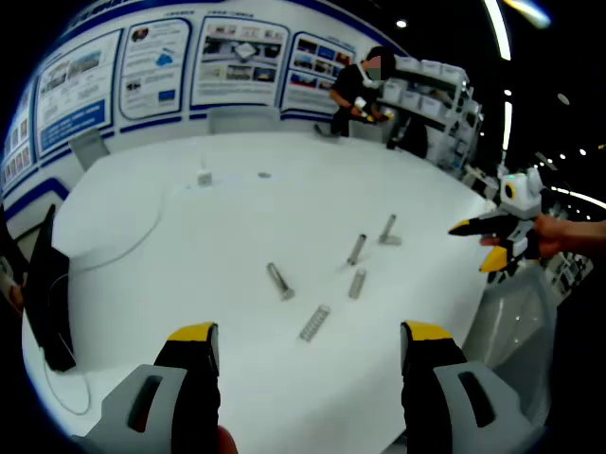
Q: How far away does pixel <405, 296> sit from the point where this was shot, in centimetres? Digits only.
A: 28.8
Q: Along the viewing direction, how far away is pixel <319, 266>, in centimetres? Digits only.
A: 31.1
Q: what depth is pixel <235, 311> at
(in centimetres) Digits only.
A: 22.3
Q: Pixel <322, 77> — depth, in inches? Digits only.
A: 77.7
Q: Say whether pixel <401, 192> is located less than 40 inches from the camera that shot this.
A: yes
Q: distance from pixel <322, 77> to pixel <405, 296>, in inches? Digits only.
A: 104.4
